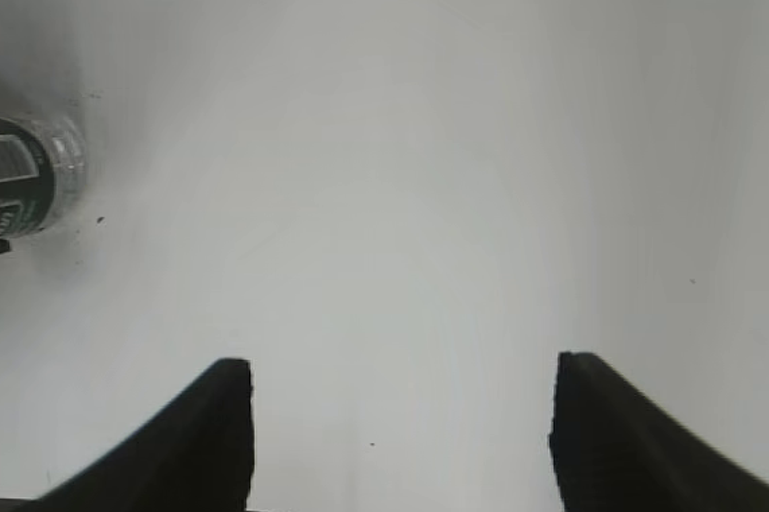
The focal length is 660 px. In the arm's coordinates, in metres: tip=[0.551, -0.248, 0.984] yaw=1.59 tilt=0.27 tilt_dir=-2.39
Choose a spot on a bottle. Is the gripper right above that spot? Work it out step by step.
Bottle: pixel (28, 156)
Going straight down, the gripper lands at: (474, 230)
Offset right in the picture ≈ -0.195 m
Offset up in the picture ≈ 0.034 m
Picture right, in the arm's axes = (cos(yaw), sin(yaw)) = (cos(1.59), sin(1.59)) = (-0.019, 1.000)
Picture up, in the arm's axes = (-sin(yaw), cos(yaw)) = (-1.000, -0.019)
Move = offset right · picture right + offset up · picture up = -0.195 · (-0.019, 1.000) + 0.034 · (-1.000, -0.019) = (-0.030, -0.196) m
Goal = tip + move = (0.551, -0.248) + (-0.030, -0.196) = (0.521, -0.444) m
Distance to move = √((-0.030)² + (-0.196)²) = 0.198 m
Lined up (within 0.02 m)? 0.198 ≥ 0.02, so no
